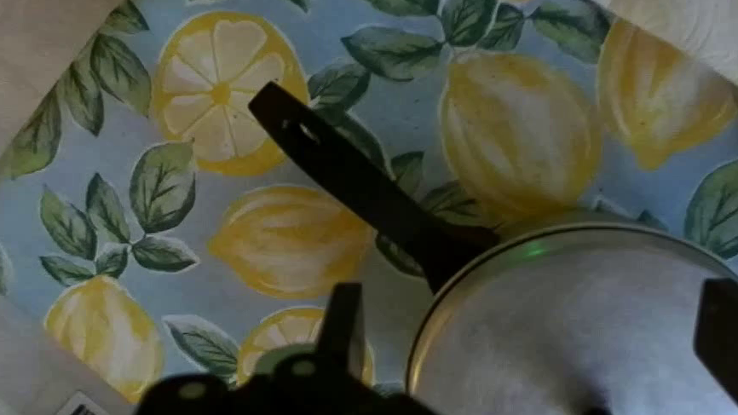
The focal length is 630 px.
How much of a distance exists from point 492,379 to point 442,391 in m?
0.021

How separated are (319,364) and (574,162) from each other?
0.209 meters

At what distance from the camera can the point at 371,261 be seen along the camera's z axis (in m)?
0.324

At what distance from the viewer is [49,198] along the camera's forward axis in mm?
345

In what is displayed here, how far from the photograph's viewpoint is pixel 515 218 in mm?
302

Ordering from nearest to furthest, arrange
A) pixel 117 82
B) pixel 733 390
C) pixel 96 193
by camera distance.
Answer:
1. pixel 733 390
2. pixel 117 82
3. pixel 96 193

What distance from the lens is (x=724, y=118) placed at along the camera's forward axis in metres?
0.271

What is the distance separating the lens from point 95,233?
34.8 centimetres

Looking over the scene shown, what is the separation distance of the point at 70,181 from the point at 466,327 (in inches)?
8.84

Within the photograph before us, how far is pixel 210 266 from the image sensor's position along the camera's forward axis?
13.45 inches

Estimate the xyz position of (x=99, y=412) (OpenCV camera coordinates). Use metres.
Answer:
(-0.596, 0.456, 1.427)

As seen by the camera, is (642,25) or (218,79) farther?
(218,79)

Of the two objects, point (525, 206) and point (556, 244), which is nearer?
point (556, 244)

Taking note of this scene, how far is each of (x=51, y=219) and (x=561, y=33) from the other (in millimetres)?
279

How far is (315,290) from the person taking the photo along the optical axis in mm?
335

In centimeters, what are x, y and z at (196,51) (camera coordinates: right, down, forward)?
(-8.1, -7.4, 30.5)

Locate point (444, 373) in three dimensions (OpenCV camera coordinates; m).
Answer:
(0.031, 0.068, 0.250)

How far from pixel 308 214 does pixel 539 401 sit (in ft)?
0.477

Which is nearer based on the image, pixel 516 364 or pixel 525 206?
pixel 516 364

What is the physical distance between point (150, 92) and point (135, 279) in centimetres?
10.4

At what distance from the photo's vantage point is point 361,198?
25.7 centimetres

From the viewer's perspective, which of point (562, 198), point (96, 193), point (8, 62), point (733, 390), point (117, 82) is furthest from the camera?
point (8, 62)

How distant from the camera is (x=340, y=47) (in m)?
0.292
